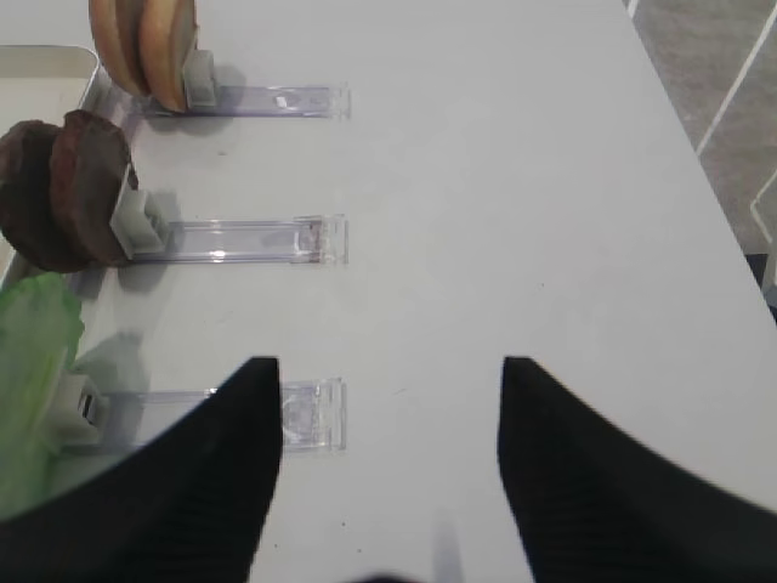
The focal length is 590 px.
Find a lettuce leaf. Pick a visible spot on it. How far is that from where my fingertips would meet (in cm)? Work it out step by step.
Where the fingertips would meet: at (389, 394), depth ≈ 12.2 cm
Lettuce leaf: at (29, 375), depth ≈ 27.1 cm
Forward = object depth - fingertip depth = 27.1 - 12.2 = 14.9 cm
Right of the fingertips ≈ -16.4 cm
Down from the fingertips ≈ 2.2 cm
Straight-line distance = √(forward² + right² + down²) = √(14.9² + (-16.4)² + 2.2²) = 22.3 cm
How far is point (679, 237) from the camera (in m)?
0.416
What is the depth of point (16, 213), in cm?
31.9
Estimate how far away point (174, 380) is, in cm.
34.0
